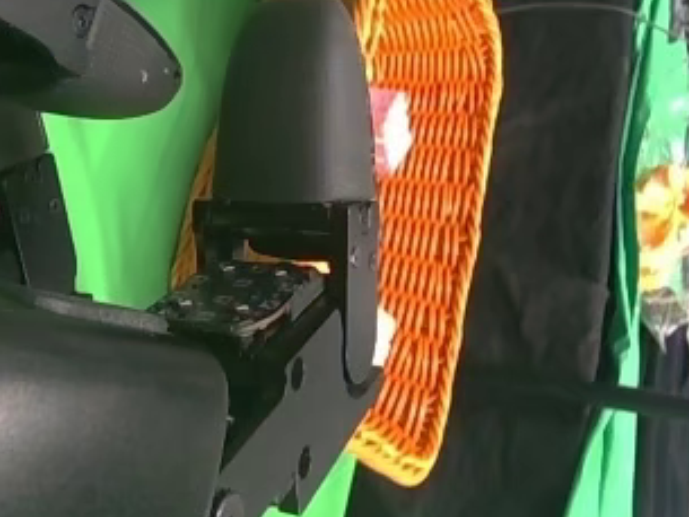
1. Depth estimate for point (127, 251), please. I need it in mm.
It's 353 millimetres away.
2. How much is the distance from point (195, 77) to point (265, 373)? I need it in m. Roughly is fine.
That's roughly 0.28 metres.
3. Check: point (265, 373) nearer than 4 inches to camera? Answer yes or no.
no
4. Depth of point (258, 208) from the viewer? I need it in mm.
Estimated at 150 millimetres.
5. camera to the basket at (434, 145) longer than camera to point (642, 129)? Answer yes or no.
no
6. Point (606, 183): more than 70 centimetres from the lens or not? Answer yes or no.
yes
